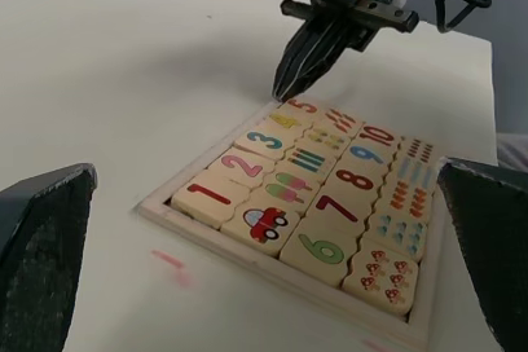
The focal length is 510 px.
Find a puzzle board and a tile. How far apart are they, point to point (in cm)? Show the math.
Puzzle board: at (313, 196), depth ≈ 26.0 cm
Tile: at (210, 197), depth ≈ 24.2 cm
Gap across the image ≈ 5.3 cm
Depth gap = 26.0 − 24.2 = 1.8 cm
Distance = √(gap across the image² + depth gap²) = √(5.3² + 1.8²) = 5.6 cm
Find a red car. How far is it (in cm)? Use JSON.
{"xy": [264, 221], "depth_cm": 23.2}
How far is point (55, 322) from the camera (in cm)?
7.9
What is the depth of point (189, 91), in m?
0.351
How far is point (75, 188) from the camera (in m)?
0.090
